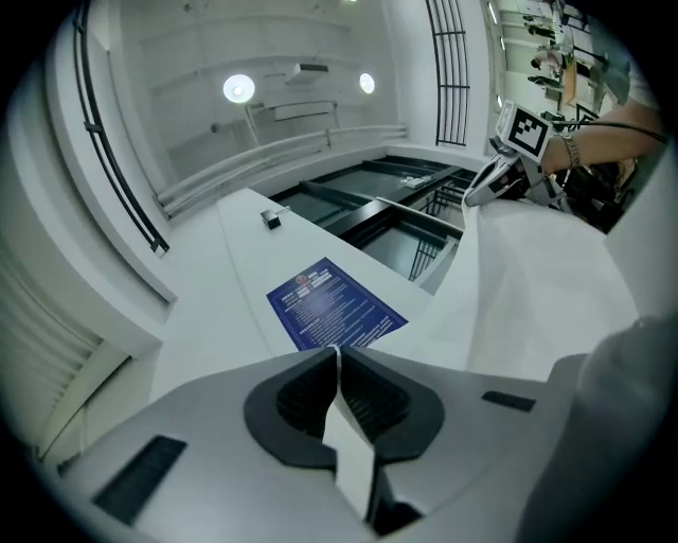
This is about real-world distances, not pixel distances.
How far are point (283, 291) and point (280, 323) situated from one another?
141 mm

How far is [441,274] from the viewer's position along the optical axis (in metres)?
1.01

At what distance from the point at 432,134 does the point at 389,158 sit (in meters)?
1.48

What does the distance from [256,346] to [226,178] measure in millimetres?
2768

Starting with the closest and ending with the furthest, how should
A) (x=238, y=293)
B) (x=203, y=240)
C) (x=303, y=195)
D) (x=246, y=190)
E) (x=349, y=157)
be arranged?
(x=238, y=293)
(x=203, y=240)
(x=246, y=190)
(x=303, y=195)
(x=349, y=157)

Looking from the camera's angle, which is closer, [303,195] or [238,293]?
[238,293]

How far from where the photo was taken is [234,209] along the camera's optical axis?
1.50 m

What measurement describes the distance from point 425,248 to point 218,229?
1.82 metres

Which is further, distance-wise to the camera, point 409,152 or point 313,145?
point 409,152

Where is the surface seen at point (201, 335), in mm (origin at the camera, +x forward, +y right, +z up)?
(519, -560, -277)

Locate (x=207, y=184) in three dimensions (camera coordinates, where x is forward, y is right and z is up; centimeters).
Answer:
(192.8, -203.5, 132.9)

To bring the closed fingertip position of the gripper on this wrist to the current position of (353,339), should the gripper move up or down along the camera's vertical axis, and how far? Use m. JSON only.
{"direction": "down", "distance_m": 0.152}

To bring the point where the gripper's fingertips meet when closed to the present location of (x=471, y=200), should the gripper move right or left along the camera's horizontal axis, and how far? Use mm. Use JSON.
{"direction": "right", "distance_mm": 233}

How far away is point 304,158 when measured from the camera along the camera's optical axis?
2.86 metres

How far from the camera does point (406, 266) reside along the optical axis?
3.837 feet

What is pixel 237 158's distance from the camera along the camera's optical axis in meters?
2.06

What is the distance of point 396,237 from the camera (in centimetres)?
146.4

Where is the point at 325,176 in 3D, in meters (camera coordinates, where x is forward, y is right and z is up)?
(3.085, -0.241, 1.932)

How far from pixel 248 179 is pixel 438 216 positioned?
286.4 centimetres

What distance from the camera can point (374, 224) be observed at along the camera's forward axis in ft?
4.81

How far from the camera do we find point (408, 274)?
3.651ft

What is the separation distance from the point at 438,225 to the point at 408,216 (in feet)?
1.00

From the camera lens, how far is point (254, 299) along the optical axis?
0.60 meters

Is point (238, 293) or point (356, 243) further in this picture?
point (356, 243)

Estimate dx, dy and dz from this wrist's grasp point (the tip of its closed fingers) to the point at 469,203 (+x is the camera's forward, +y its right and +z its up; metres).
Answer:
(0.122, 0.234, 0.174)

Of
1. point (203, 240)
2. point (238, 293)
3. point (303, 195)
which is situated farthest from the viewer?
point (303, 195)

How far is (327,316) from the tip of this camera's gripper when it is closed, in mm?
410
